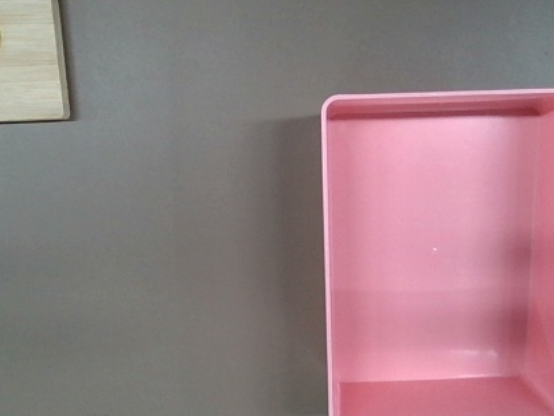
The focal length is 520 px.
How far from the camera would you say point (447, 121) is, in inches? Maybe 21.3 in.
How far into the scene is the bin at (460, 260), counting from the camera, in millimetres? I'd estimate 560 mm.
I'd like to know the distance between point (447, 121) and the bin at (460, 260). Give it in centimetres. Close to 15.0 cm.
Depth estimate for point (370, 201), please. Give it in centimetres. Somewhere near 55.6 cm.
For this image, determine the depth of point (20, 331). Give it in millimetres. About 595 mm from the camera.
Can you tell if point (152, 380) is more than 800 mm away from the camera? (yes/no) no
